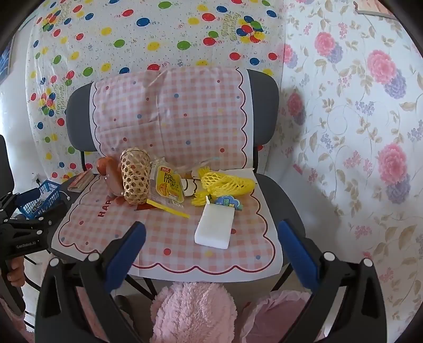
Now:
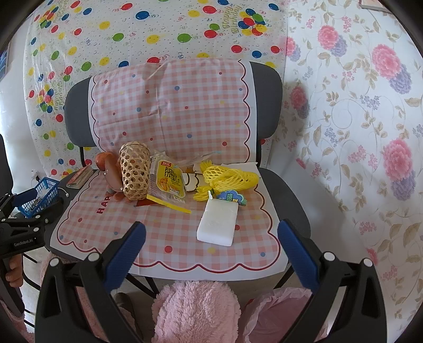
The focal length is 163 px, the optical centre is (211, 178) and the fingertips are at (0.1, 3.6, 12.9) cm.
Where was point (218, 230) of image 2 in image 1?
[215, 234]
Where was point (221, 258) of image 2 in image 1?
[218, 260]
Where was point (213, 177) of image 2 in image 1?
[210, 183]
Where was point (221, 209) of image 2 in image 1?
[218, 213]
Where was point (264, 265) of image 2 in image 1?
[259, 267]
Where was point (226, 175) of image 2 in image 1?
[223, 181]
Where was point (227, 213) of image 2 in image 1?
[223, 217]
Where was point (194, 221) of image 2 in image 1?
[192, 225]
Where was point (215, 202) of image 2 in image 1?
[212, 207]
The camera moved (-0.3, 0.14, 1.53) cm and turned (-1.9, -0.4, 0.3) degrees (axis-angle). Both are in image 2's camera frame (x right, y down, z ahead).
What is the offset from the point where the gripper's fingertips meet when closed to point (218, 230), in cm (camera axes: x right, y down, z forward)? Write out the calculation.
Match in image 1: (215, 234)
Lens distortion: small
Corrected for the turn = (215, 234) rotated by (1.9, 0.4, -0.3) degrees = (216, 228)
Shift in x = 216 - 218 = -2 px, too small to triangulate
Depth ≈ 29.8 cm
Right of the camera ≈ 1.4 cm
Down from the camera ≈ 10.0 cm
From the fingertips = (right, down, depth) - fingertips = (1.4, 10.0, 29.8) - (0.1, 3.6, 12.9) = (1.3, 6.4, 16.9) cm
Is that point where the fingertips would close? no
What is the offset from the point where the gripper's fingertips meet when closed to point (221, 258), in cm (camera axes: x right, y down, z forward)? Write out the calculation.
Match in image 1: (218, 260)
Lens distortion: small
Corrected for the turn = (218, 260) rotated by (1.9, 0.4, -0.3) degrees = (219, 253)
Shift in y = 253 - 258 = -5 px, too small to triangulate
Depth ≈ 28.0 cm
Right of the camera ≈ 2.0 cm
Down from the camera ≈ 15.1 cm
From the fingertips = (right, down, depth) - fingertips = (2.0, 15.1, 28.0) - (0.1, 3.6, 12.9) = (1.9, 11.5, 15.1) cm
Is that point where the fingertips would close? no
